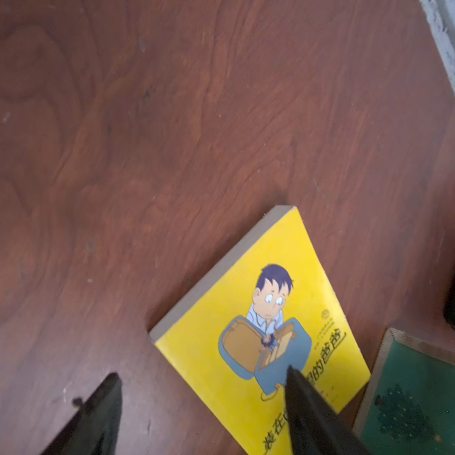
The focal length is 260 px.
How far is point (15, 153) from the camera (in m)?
0.130
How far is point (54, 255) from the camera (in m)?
0.143
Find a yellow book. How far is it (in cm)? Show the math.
Location: (258, 320)
Opposite edges: (201, 399), (332, 288)
Span in the image = sqrt((332 - 201)^2 + (399 - 288)^2) = 172 px
True span: about 14.6 cm
Depth = focal length * true span / span in the image = 260 * 14.6 / 172 = 22.1 cm
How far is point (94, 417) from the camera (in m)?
0.070
